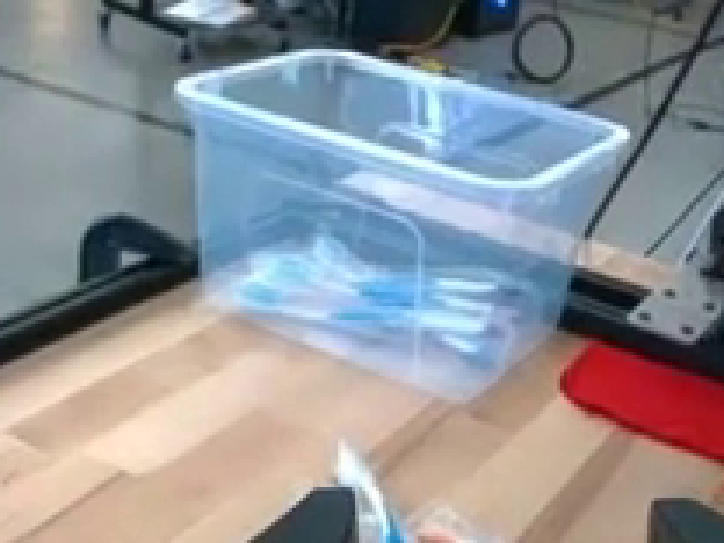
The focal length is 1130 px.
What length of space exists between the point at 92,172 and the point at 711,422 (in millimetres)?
2747

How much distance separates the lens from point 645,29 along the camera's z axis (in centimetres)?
514.0

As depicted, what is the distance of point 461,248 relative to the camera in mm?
658

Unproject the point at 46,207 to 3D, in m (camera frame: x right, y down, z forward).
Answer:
(-0.812, -0.162, 2.961)

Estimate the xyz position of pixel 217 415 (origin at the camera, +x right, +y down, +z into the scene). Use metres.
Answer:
(-0.082, 0.083, 0.642)

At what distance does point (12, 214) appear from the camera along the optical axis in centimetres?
291.8

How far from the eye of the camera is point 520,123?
77.0cm

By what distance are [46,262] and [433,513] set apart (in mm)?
2250

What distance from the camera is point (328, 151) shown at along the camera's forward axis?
0.665 m

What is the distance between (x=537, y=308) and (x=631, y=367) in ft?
0.249

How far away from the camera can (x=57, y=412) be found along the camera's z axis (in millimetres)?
629

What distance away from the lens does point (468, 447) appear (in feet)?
2.088

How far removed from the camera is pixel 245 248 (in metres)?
0.740

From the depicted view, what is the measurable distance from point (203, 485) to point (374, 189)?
0.203 meters

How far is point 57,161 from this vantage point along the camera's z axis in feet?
10.762

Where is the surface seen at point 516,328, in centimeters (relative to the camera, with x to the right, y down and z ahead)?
(9.8, 3.7, 70.9)
